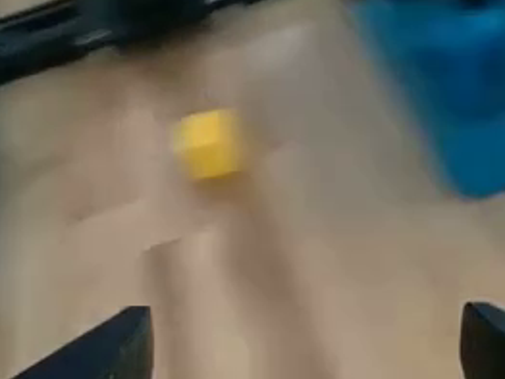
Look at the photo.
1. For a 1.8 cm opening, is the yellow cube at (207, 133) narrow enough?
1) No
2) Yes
1) No
